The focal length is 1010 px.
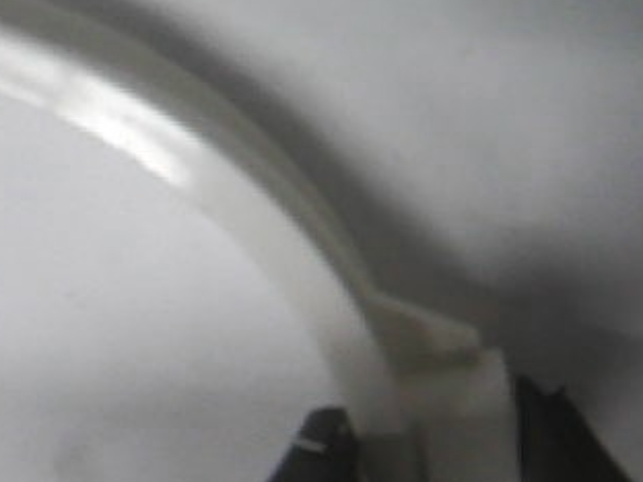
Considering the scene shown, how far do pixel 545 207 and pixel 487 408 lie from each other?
26 millimetres

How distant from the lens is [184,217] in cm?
12.7

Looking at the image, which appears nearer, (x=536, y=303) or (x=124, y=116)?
(x=124, y=116)

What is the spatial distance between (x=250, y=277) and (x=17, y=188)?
3.0 centimetres

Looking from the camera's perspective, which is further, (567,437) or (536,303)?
(536,303)

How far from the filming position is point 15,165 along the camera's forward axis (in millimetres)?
128

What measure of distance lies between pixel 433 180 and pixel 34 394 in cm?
6.1

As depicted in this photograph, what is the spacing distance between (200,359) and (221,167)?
3.8 cm

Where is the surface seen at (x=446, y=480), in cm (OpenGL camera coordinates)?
(1.4, -2.7, -11.6)

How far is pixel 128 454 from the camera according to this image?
0.465ft

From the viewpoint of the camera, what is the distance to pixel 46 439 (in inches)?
5.61

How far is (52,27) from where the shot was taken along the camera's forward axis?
4.27 inches

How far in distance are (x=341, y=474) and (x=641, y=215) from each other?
5.0 cm

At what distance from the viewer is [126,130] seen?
105mm

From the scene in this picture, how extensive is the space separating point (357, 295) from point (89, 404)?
4.7cm

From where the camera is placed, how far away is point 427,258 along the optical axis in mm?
126

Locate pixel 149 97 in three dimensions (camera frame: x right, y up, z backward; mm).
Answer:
(-17, 14, -104)

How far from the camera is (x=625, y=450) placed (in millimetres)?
132

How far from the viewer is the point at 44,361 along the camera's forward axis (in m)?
0.14

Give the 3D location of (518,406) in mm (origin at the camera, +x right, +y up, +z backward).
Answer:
(23, -20, -119)
